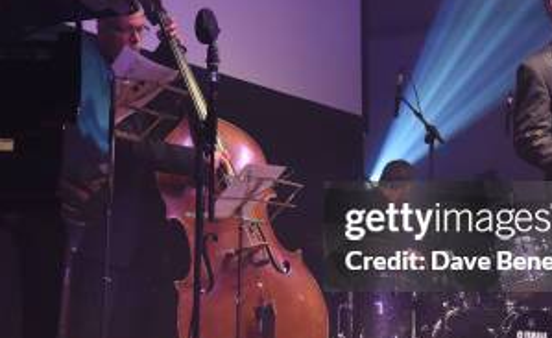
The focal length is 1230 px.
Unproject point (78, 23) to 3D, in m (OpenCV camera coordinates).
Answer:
(-0.52, -0.39, 3.23)

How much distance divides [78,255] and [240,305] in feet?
3.34

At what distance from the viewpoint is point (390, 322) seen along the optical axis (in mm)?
6708

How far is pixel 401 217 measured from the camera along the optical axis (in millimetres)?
6885

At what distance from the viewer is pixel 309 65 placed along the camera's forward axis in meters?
7.78

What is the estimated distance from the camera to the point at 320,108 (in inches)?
321

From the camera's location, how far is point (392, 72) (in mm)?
9018

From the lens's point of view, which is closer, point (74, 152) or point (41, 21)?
point (74, 152)

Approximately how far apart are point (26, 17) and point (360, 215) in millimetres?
3547

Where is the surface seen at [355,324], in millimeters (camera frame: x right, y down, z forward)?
(437, 856, 6865)

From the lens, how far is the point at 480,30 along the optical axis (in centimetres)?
865

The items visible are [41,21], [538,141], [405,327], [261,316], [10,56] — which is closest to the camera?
[10,56]

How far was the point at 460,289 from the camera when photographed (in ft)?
21.5

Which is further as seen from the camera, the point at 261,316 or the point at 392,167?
the point at 392,167

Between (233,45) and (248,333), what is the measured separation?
201 cm

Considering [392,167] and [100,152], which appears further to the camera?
[392,167]

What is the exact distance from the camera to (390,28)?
9.01 metres

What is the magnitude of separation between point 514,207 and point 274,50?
1671 mm

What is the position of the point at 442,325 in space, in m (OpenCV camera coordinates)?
(0.87, 0.82, 6.53)

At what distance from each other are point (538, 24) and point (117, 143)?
177 inches

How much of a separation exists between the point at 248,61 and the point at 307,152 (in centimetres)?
135

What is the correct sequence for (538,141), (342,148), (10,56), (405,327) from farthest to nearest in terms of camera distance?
(342,148)
(405,327)
(538,141)
(10,56)

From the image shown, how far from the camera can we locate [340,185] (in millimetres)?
7158
